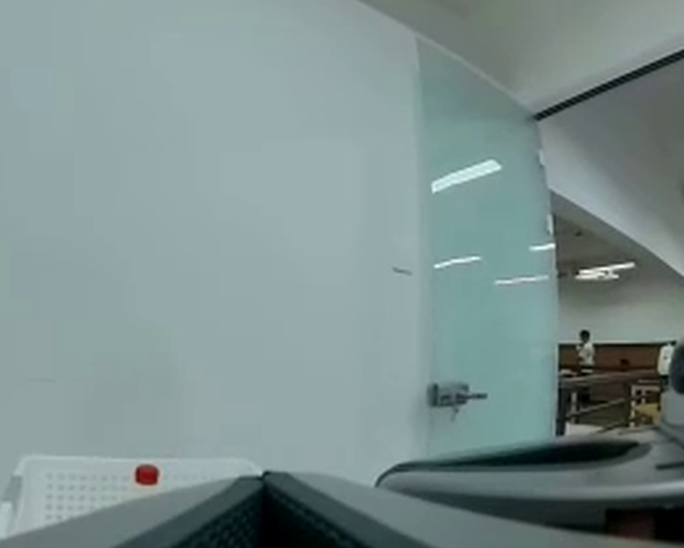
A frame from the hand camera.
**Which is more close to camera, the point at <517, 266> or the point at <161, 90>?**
the point at <161, 90>

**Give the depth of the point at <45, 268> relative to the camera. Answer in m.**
0.76 m

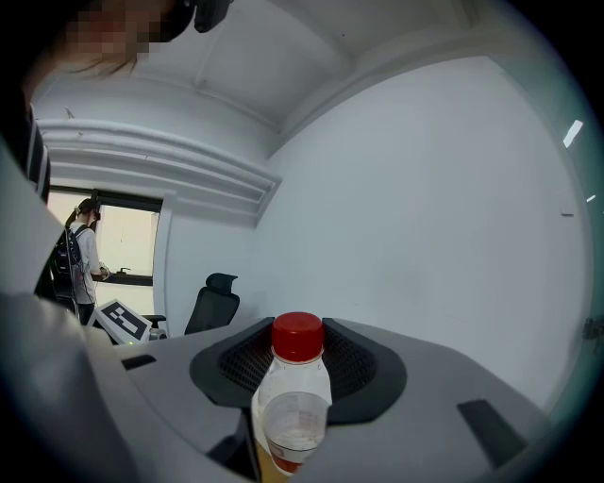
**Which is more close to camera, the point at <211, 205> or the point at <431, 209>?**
the point at <431, 209>

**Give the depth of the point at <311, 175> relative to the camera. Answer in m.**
1.05 m

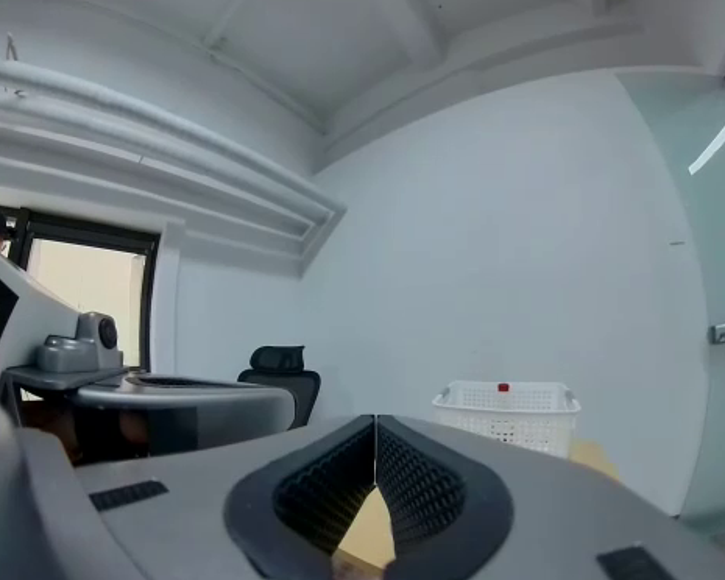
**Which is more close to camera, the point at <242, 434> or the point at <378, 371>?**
the point at <242, 434>

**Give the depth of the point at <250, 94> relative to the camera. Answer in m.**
1.56 m

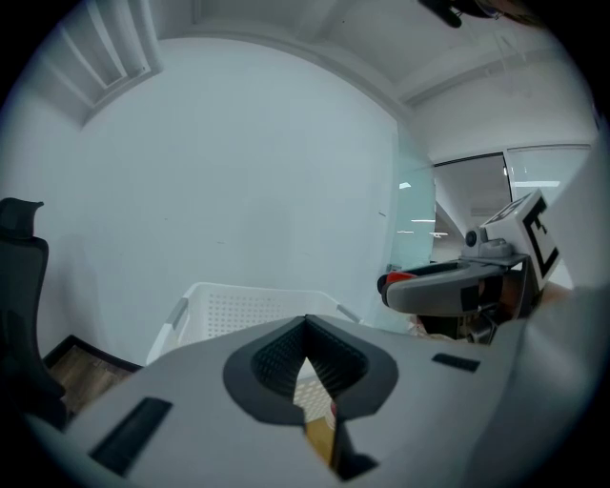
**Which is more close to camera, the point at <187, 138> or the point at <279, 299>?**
the point at <279, 299>

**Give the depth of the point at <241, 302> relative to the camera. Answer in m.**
0.34 m

